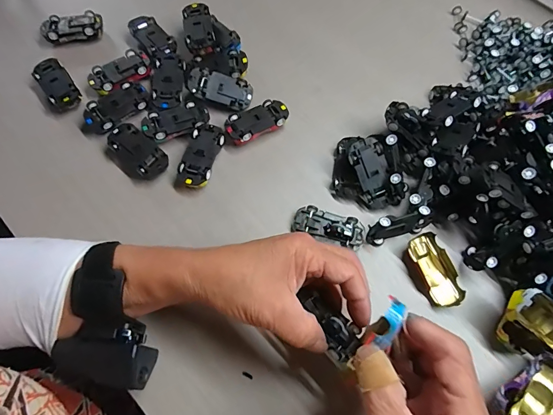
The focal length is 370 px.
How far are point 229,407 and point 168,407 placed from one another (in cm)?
4.6

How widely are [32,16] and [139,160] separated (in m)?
0.27

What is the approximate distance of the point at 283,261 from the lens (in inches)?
9.76

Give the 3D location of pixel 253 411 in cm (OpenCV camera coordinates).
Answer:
(-1.8, 15.8, 28.6)

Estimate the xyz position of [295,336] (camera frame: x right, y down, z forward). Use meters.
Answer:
(0.012, 0.084, 0.242)

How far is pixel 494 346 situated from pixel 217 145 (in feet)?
0.99

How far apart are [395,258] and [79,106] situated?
1.134 ft

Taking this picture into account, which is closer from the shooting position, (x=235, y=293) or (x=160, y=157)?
(x=235, y=293)

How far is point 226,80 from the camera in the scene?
0.38 metres

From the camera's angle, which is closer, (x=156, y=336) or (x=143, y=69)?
(x=156, y=336)

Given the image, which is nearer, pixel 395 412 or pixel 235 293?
pixel 395 412

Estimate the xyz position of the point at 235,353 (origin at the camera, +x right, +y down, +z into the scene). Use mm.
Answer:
(-33, 118, 299)

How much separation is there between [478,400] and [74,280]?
0.26 metres

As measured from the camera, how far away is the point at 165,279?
0.25 metres

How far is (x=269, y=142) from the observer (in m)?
0.38

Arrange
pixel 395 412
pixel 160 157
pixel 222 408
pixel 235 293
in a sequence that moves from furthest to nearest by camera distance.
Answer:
pixel 160 157
pixel 222 408
pixel 235 293
pixel 395 412

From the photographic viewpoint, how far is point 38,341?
275 millimetres

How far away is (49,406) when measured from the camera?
24.5 centimetres

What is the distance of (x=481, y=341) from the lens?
1.037 feet

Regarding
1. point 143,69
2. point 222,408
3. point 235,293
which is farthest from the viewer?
point 143,69

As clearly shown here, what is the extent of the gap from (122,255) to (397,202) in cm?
24.9

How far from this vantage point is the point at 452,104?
354mm

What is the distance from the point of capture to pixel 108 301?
0.26 meters
